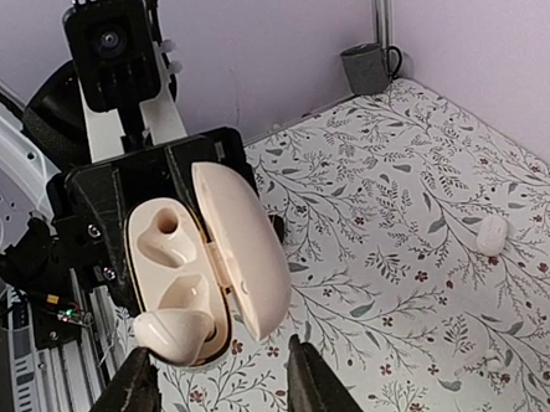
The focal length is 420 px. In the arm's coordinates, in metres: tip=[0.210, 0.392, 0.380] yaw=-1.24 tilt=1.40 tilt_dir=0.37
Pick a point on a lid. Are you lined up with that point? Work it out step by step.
Lid: at (246, 248)
Where the gripper would land if lowered straight down: (223, 366)
Error right in the picture: about 0.011 m
Error up in the picture: about 0.022 m
Picture right, in the arm's axes = (cos(yaw), sin(yaw)) = (cos(-1.24), sin(-1.24)) = (0.325, -0.946)
Picture up, in the arm's axes = (-sin(yaw), cos(yaw)) = (0.946, 0.325)
Move = error right * picture right + error up * picture up = 0.011 * (0.325, -0.946) + 0.022 * (0.946, 0.325) = (0.024, -0.003) m
New position = tip + move = (0.210, 0.392) + (0.024, -0.003) = (0.234, 0.389) m
Distance to move = sqrt(0.024^2 + (-0.003)^2) = 0.024 m
Lined up (within 0.02 m)? 0.024 >= 0.02, so no
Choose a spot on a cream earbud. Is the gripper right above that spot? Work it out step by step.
Cream earbud: at (171, 328)
Where the gripper would land if lowered straight down: (223, 366)
Error right in the picture: about -0.009 m
Error up in the picture: about 0.005 m
Picture right, in the arm's axes = (cos(yaw), sin(yaw)) = (cos(-1.24), sin(-1.24)) = (0.325, -0.946)
Picture up, in the arm's axes = (-sin(yaw), cos(yaw)) = (0.946, 0.325)
Move = error right * picture right + error up * picture up = -0.009 * (0.325, -0.946) + 0.005 * (0.946, 0.325) = (0.002, 0.010) m
New position = tip + move = (0.210, 0.392) + (0.002, 0.010) = (0.212, 0.402) m
Distance to move = sqrt(0.002^2 + 0.010^2) = 0.010 m
Lined up (within 0.02 m)? 0.010 < 0.02, so yes
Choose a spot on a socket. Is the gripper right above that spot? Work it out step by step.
Socket: at (166, 225)
Where the gripper would land if lowered straight down: (223, 366)
Error right in the picture: about -0.014 m
Error up in the picture: about 0.044 m
Picture right, in the arm's axes = (cos(yaw), sin(yaw)) = (cos(-1.24), sin(-1.24)) = (0.325, -0.946)
Picture up, in the arm's axes = (-sin(yaw), cos(yaw)) = (0.946, 0.325)
Move = error right * picture right + error up * picture up = -0.014 * (0.325, -0.946) + 0.044 * (0.946, 0.325) = (0.037, 0.028) m
New position = tip + move = (0.210, 0.392) + (0.037, 0.028) = (0.247, 0.420) m
Distance to move = sqrt(0.037^2 + 0.028^2) = 0.046 m
Lined up (within 0.02 m)? 0.046 >= 0.02, so no
